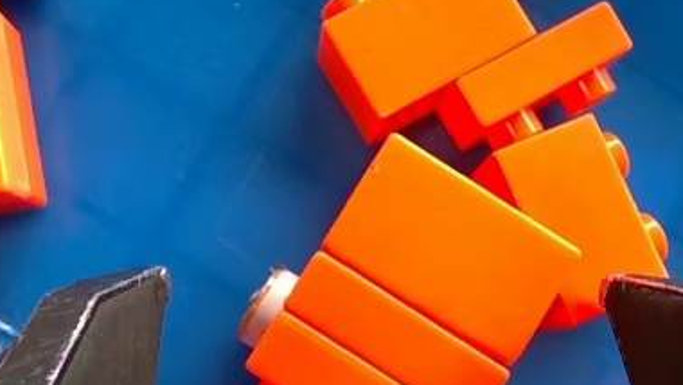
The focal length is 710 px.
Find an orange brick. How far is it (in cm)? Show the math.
Location: (432, 238)
Edge pixels: (356, 190), (544, 309)
Size in the image = sqrt((544 - 356)^2 + (309 - 190)^2) = 222 px
True size: about 3.2 cm
Distance = focal length * true size / size in the image = 710 * 3.2 / 222 = 10.2 cm
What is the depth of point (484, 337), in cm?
10.3
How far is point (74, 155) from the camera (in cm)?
12.7
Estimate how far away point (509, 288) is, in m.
0.103
